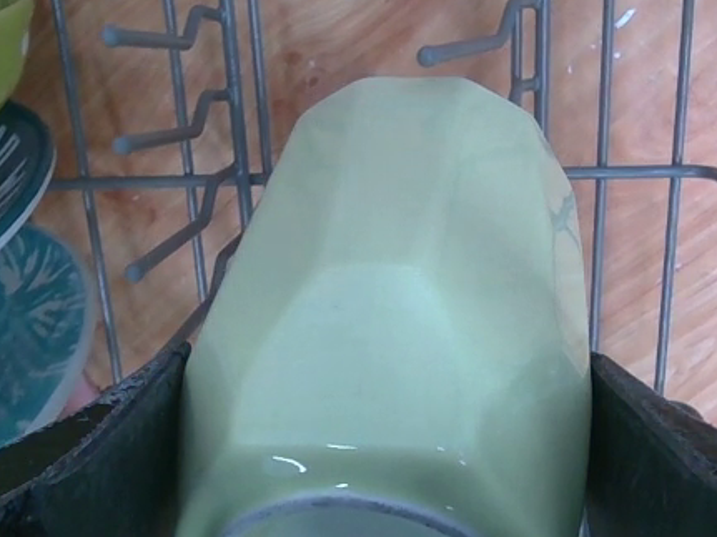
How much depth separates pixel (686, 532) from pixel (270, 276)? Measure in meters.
0.037 m
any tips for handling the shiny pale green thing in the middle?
grip it gently but firmly and lift it straight up so it doesn't knock against the rack.
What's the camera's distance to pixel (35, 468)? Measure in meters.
0.087 m
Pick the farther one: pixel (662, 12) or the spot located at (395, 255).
pixel (662, 12)
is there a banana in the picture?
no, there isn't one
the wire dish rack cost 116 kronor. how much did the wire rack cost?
the wire rack cost 116 kronor.
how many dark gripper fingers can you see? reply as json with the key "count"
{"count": 2}
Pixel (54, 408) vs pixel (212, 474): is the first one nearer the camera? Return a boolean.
false
